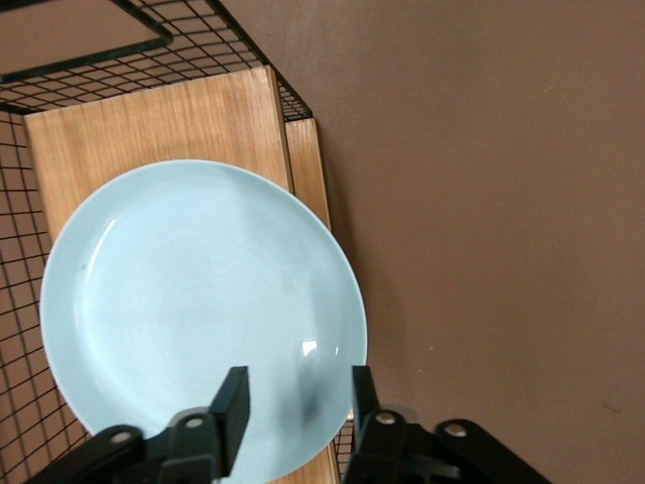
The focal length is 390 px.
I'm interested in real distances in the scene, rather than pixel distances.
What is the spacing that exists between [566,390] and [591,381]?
0.074ft

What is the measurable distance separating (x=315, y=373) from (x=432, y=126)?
245 mm

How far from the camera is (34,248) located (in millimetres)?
426

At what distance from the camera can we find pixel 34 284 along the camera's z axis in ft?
1.406

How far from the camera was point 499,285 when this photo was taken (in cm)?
36.0

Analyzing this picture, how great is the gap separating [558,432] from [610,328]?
112 mm

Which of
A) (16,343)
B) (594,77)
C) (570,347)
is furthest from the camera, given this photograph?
(16,343)

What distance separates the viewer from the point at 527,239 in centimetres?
35.2

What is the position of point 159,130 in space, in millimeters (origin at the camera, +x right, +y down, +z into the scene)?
(-91, -62, 214)

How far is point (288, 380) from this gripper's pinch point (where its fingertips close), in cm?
5.5

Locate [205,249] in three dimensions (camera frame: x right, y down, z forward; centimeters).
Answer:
(-6.5, 0.3, 21.1)

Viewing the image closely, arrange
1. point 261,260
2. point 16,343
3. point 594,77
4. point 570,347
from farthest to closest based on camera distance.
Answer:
point 16,343, point 570,347, point 594,77, point 261,260

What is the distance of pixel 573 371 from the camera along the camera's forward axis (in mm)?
360

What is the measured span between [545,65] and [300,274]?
0.953 feet

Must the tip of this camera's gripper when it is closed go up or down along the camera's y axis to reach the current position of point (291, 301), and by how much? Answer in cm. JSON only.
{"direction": "up", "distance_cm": 2.8}

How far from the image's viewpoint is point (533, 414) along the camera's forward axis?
1.219 ft

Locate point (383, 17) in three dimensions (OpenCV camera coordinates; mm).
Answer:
(51, -199, 340)

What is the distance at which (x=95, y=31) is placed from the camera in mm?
375

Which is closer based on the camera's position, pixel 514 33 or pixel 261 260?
pixel 261 260

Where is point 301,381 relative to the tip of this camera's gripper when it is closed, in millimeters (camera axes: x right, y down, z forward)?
(-2, 16, 50)

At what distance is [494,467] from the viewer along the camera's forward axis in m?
0.092

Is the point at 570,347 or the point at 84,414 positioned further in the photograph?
the point at 570,347

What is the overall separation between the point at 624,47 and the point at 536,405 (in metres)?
0.324

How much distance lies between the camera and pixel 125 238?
21.2 cm

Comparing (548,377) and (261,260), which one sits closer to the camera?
(261,260)

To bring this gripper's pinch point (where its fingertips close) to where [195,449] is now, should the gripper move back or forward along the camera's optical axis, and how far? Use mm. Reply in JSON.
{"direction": "back", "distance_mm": 64}

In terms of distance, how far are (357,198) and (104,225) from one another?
0.718 ft
